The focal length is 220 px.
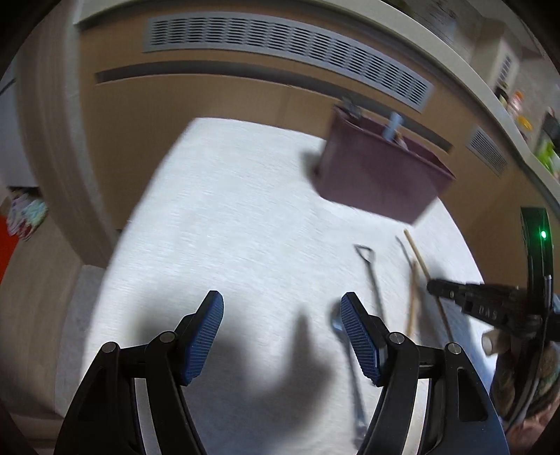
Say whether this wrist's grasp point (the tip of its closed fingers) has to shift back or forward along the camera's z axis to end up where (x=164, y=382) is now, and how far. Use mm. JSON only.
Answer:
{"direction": "back", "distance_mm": 81}

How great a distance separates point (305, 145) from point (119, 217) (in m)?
0.611

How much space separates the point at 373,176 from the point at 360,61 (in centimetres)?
25.5

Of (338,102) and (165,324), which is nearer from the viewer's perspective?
(165,324)

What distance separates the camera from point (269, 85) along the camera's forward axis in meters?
0.323

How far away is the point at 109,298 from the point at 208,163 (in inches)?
7.82

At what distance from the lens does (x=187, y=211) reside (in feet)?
0.652

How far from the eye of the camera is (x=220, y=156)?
0.271 metres

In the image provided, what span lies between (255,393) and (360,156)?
0.781 ft

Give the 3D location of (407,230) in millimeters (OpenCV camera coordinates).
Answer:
(186, -9, 277)

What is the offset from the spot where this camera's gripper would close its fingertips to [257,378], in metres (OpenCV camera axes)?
(-0.016, 0.062, -0.007)

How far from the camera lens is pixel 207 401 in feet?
0.339

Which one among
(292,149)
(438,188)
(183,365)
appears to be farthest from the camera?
(292,149)

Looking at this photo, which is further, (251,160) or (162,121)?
(162,121)

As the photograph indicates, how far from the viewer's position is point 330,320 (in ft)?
0.541

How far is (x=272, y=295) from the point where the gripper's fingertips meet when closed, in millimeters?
39

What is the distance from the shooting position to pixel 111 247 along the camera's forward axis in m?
0.571

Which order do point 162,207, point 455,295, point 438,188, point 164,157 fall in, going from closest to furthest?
1. point 455,295
2. point 162,207
3. point 438,188
4. point 164,157

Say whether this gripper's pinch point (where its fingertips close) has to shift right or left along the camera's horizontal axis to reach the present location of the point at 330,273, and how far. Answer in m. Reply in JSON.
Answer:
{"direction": "right", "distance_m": 0.046}

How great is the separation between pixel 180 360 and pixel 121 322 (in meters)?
0.100

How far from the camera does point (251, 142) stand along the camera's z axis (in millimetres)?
316

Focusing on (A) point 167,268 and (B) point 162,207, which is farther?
(B) point 162,207

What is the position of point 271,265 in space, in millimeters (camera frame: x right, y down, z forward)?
(-8, 25, 185)

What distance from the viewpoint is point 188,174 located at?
0.234 metres

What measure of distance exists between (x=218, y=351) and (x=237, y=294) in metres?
0.048

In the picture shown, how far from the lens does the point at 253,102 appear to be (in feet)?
1.138

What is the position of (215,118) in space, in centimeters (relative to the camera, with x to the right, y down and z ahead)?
(-12.7, -22.9, 35.8)
